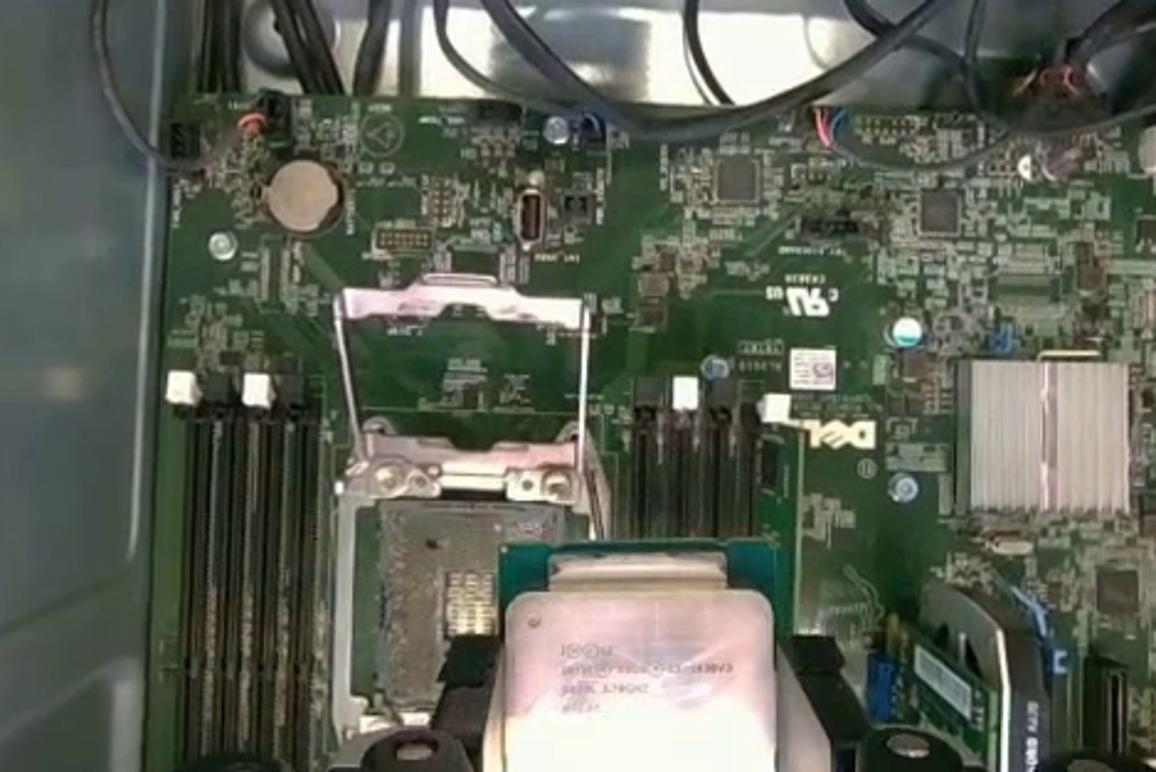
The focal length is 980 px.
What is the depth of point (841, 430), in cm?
27.5
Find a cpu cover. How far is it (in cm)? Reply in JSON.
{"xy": [462, 353], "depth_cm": 27.6}
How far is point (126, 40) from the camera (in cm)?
25.7
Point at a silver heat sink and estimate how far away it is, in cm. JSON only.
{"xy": [1046, 432], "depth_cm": 26.5}
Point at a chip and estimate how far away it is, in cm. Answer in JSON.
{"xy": [629, 696], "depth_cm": 15.4}
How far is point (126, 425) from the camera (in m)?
0.263
